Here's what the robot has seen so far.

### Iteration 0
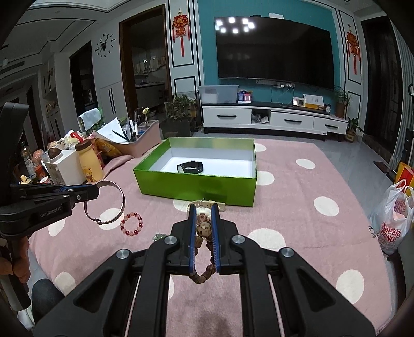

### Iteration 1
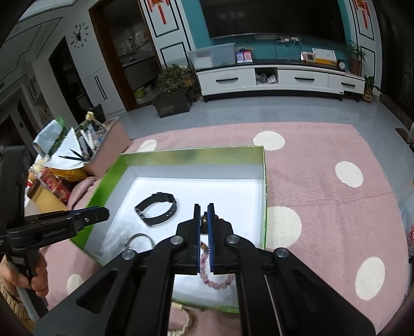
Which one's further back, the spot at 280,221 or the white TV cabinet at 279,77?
The white TV cabinet at 279,77, I'd say.
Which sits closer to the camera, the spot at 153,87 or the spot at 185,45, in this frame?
The spot at 185,45.
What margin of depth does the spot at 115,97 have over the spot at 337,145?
I'd say 1.91 metres.
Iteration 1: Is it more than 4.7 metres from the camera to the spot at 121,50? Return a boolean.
False
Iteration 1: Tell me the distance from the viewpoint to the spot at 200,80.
Looks like 1.51 metres.
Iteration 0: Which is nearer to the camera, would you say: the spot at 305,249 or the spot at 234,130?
The spot at 305,249 is the nearer one.
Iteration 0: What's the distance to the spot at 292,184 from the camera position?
Around 0.37 metres.
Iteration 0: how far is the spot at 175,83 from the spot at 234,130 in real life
Looks like 1.08 metres.
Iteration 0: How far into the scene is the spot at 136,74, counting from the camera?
Around 3.27 metres.
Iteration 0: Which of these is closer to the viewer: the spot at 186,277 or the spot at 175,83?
The nearer one is the spot at 186,277.
